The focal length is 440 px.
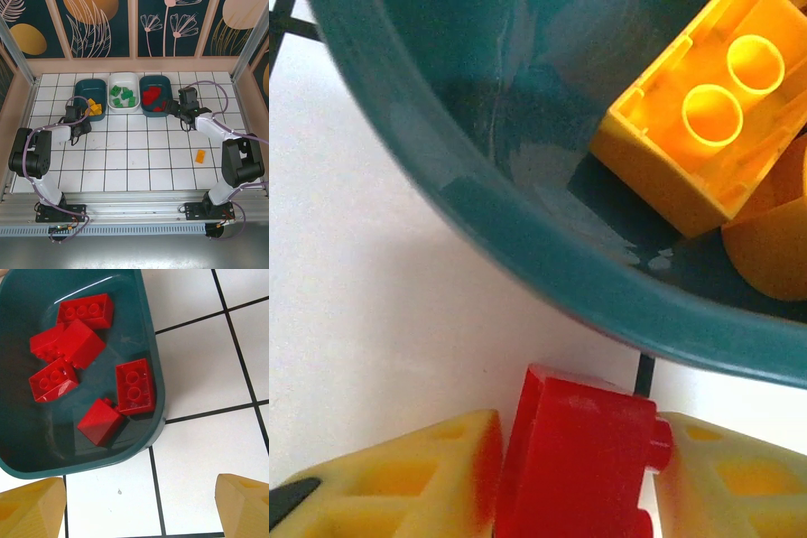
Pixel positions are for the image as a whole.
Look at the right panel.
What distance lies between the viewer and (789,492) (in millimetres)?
64

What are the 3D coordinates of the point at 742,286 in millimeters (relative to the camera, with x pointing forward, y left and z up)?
(103, -49, -4)

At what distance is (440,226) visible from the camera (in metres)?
0.10

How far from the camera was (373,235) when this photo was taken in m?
0.10

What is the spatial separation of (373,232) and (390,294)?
0.56 inches

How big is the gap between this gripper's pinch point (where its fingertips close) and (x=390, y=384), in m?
0.04

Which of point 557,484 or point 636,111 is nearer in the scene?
point 557,484

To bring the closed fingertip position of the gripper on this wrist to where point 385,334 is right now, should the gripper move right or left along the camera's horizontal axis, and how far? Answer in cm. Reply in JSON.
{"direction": "left", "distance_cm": 4.1}

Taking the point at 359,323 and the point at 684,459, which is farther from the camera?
the point at 359,323

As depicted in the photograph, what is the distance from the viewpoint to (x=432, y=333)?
0.10 meters

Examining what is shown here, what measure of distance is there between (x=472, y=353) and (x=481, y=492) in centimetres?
3.1

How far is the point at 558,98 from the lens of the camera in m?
0.10

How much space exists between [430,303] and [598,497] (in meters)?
0.05

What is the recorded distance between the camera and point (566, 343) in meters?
0.10

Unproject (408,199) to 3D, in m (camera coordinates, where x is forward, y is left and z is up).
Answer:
(0.102, 0.029, 0.016)

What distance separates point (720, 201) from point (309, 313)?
0.291 feet

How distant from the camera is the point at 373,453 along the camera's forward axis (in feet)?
0.24

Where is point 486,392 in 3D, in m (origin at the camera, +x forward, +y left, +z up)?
(0.098, 0.011, -0.027)

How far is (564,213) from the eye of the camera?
0.10 metres

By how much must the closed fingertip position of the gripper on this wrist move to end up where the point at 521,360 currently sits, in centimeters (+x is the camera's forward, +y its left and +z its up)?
(0.7, 1.2, 1.4)

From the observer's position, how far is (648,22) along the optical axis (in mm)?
107

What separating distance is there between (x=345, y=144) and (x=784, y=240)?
9.7cm

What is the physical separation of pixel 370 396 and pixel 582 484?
50 millimetres

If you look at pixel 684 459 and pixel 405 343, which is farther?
pixel 405 343
